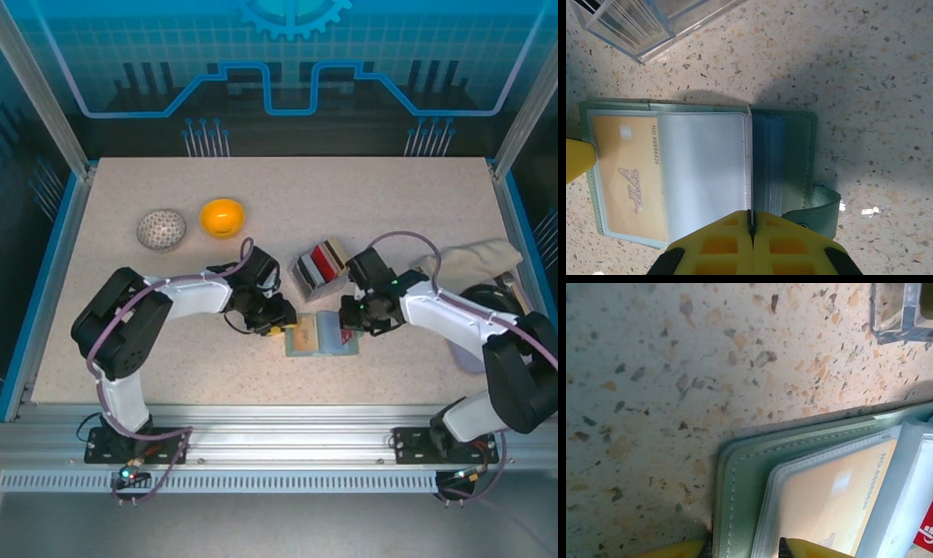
Aligning the fingers with the box located at <898, 294>, as seen in the wrist camera, takes a vertical move of 6.9 centimetres up.
Looking down the gripper's axis, the fingertips are behind the box located at <898, 294> by 2.9 centimetres.
To center on the box located at <898, 294>, the arm must translate right.
